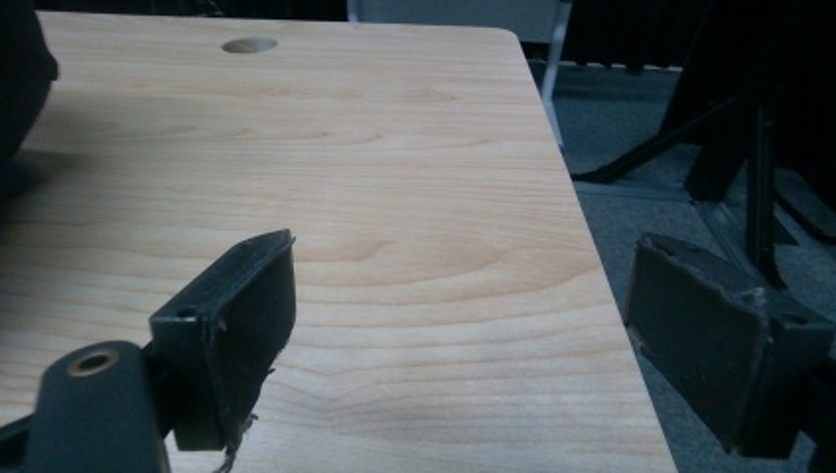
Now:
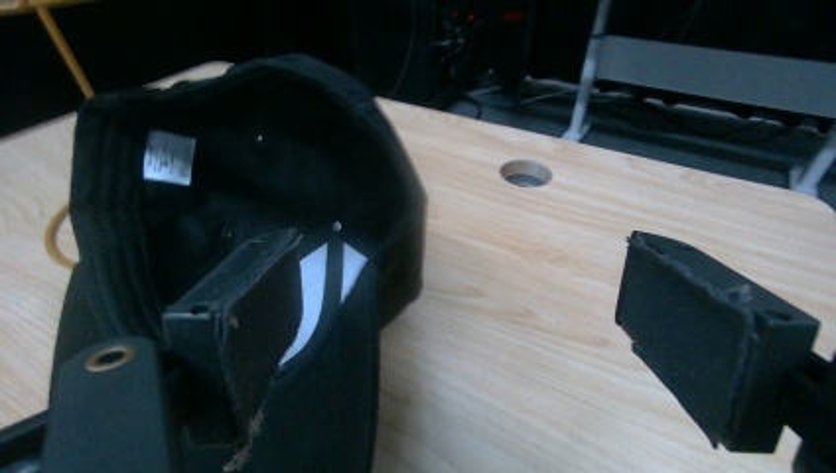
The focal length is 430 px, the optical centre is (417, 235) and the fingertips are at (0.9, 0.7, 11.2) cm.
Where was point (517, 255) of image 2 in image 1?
[236, 96]
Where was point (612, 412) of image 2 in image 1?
[328, 176]
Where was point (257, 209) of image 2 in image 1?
out of view
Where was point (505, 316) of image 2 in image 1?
[219, 138]
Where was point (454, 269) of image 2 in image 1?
[162, 117]
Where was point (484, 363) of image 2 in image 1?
[190, 173]
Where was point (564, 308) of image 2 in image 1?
[285, 121]
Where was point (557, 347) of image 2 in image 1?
[276, 147]
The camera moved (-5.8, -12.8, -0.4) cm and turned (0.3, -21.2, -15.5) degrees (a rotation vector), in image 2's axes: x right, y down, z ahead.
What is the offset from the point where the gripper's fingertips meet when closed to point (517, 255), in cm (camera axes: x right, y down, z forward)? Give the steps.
Same point in image 1: (236, 96)
Lens distortion: small
Without the rotation = (236, 96) rotated by (-0.3, 21.2, 15.5) degrees = (443, 87)
Parallax in y = 87 - 255 = -168 px
Pixels from centre = 87 - 235 = -148 px
Depth = (focal length * move down - pixels from centre * move ahead) / parallax = (430 * (-12.8) - (-148) * (-0.4)) / (-168) = (-5504 - 59.2) / (-168) = -5563.2 / (-168) = 33.1 cm
Right of the camera = (x - centre x) * depth / focal length = (517 - 417) * 33.1 / 430 = 7.7 cm
Down from the camera = (y - centre y) * depth / focal length = (255 - 235) * 33.1 / 430 = 1.5 cm
Offset = (right, down, depth) - fingertips = (7.7, 1.5, 33.1) - (0.9, 0.7, 11.2) = (6.8, 0.8, 21.9) cm
If I closed now, would that point be between the fingertips? no
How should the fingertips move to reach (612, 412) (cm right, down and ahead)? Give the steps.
Same point in image 1: (328, 176)
Lens distortion: small
Without the rotation = (328, 176) rotated by (-0.3, 21.2, 15.5) degrees = (506, 178)
Parallax in y = 178 - 412 = -234 px
Pixels from centre = 178 - 235 = -57 px
Depth = (focal length * move down - pixels from centre * move ahead) / parallax = (430 * (-12.8) - (-57) * (-0.4)) / (-234) = (-5504 - 22.8) / (-234) = -5526.8 / (-234) = 23.6 cm
Right of the camera = (x - centre x) * depth / focal length = (612 - 417) * 23.6 / 430 = 10.7 cm
Down from the camera = (y - centre y) * depth / focal length = (412 - 235) * 23.6 / 430 = 9.7 cm
Offset = (right, down, depth) - fingertips = (10.7, 9.7, 23.6) - (0.9, 0.7, 11.2) = (9.8, 9.0, 12.4) cm
If I closed now, would that point be between the fingertips? no
